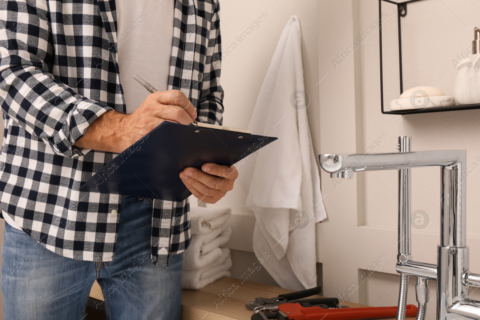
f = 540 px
**Question:** depth of the soap dish at x=422, y=103
Use cm.
**Answer:** 91

**Question:** depth of the chrome pipe at x=404, y=206
Use cm.
**Answer:** 78

**Question:** depth of the stacked white towel at x=207, y=247
Use cm.
**Answer:** 116

**Question:** depth of the pliers at x=292, y=299
Use cm.
**Answer:** 101

**Question:** depth of the blue clipboard at x=171, y=160
Use cm.
**Answer:** 78

**Question:** Determine the physical width of the chrome pipe at x=404, y=206. Use cm.
**Answer:** 2

